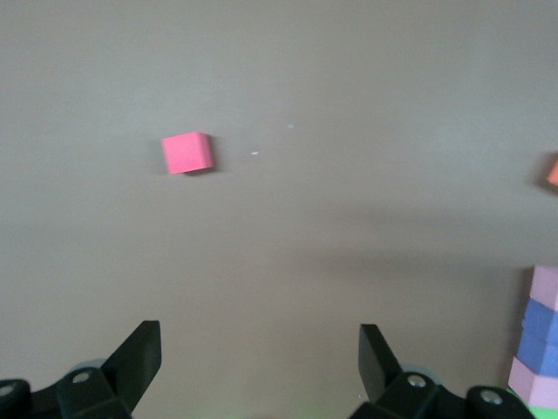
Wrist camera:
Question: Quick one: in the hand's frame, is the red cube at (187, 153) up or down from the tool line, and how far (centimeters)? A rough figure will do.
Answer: up: 13 cm

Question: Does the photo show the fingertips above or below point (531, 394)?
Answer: above

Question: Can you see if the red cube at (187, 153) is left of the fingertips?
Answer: yep

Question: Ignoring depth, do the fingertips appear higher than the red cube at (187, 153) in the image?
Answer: nope

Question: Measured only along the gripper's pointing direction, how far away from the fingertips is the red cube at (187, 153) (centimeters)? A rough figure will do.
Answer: ~39 cm

